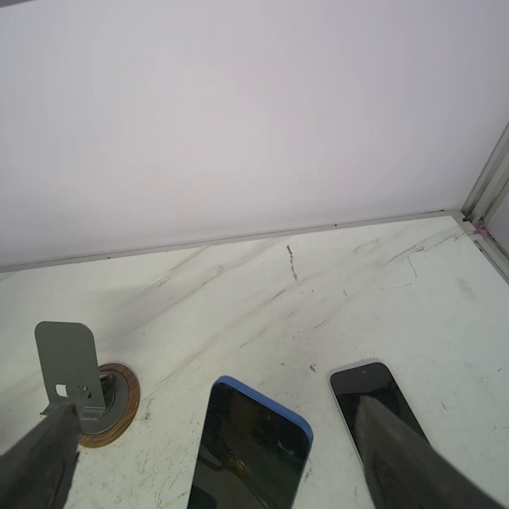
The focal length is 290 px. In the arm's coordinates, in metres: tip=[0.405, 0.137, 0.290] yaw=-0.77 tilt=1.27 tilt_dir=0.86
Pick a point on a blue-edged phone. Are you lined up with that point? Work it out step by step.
Blue-edged phone: pixel (252, 447)
Going straight down, the gripper lands at: (254, 496)
Offset right in the image ≈ 0.003 m
Offset up in the image ≈ 0.021 m
Image right, in the arm's axes = (cos(yaw), sin(yaw)) = (cos(-0.77), sin(-0.77)) = (0.718, -0.696)
Image up, in the arm's axes = (-sin(yaw), cos(yaw)) = (0.696, 0.718)
Move = offset right × image right + offset up × image up = 0.003 × (0.718, -0.696) + 0.021 × (0.696, 0.718) = (0.017, 0.013) m
New position = tip + move = (0.405, 0.137) + (0.017, 0.013) = (0.422, 0.150) m
Length of the move = √(0.017² + 0.013²) = 0.021 m
Lined up (within 0.02 m)? 0.021 ≥ 0.02, so no
